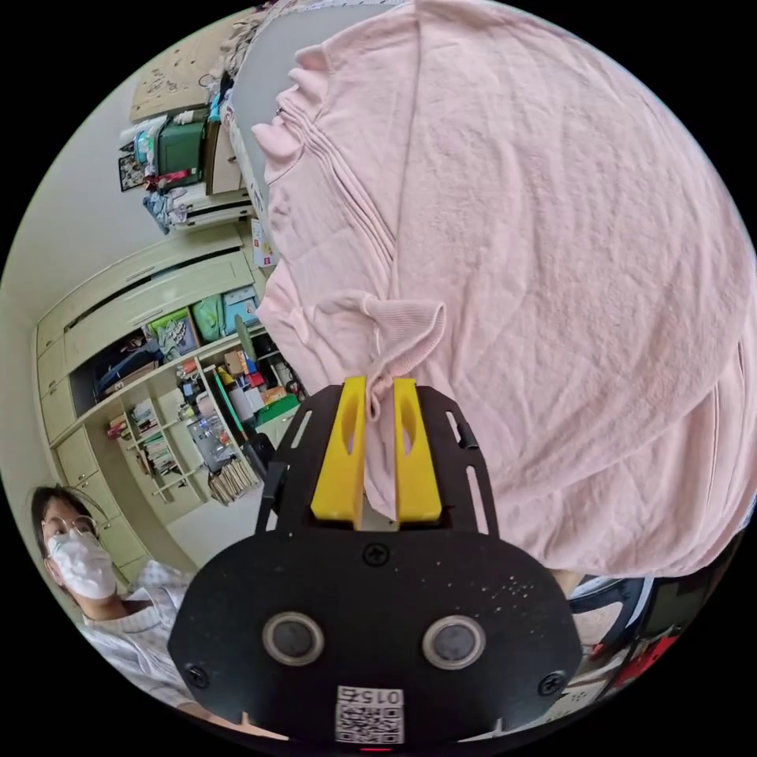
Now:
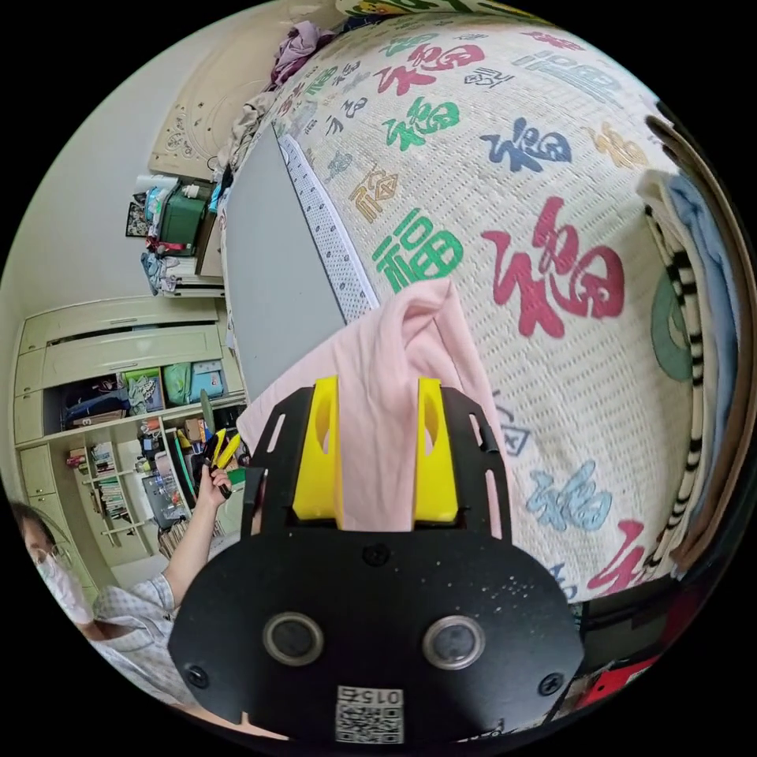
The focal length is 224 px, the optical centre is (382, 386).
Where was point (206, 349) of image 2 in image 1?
[234, 277]
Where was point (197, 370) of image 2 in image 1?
[229, 301]
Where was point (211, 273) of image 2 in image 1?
[225, 188]
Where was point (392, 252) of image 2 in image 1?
out of view
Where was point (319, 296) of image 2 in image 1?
out of view
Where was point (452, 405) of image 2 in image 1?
moved
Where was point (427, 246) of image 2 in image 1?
out of view
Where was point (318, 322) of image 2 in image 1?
out of view
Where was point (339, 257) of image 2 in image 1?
out of view
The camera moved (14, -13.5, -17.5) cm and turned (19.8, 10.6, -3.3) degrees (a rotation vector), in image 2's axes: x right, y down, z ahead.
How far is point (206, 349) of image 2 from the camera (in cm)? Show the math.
In image 1: (234, 277)
Lens distortion: too large to triangulate
Estimated depth ≈ 172.8 cm
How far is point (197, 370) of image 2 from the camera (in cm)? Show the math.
In image 1: (229, 301)
Lens distortion: too large to triangulate
Estimated depth ≈ 167.7 cm
